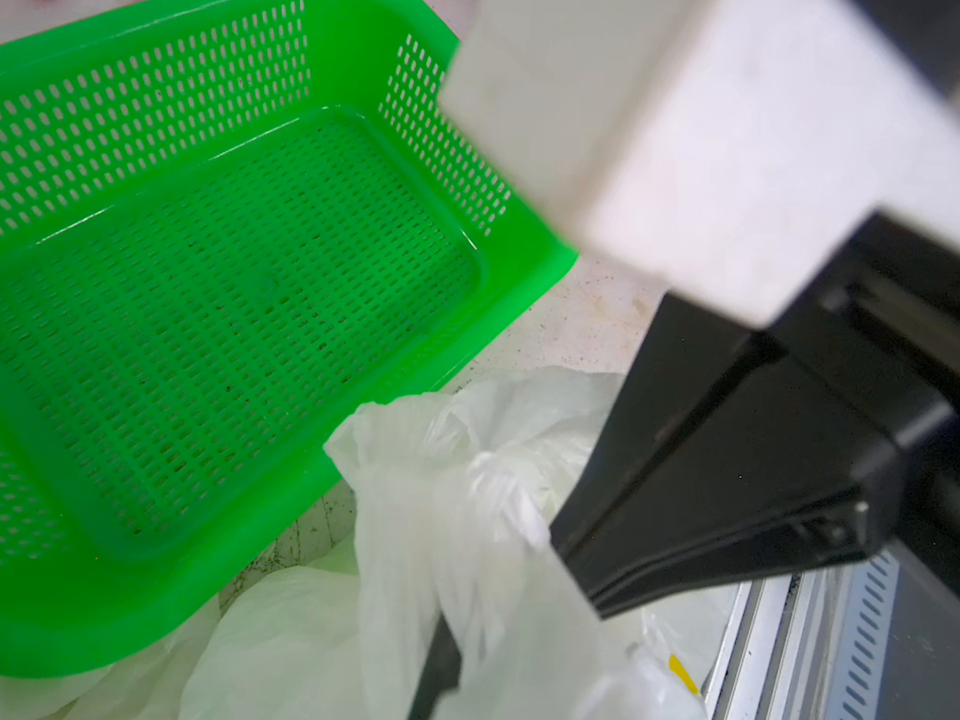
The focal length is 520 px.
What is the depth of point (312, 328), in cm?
35.6
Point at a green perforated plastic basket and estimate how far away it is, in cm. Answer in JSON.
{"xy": [151, 233], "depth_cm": 34.4}
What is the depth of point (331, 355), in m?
0.353
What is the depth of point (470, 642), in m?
0.082
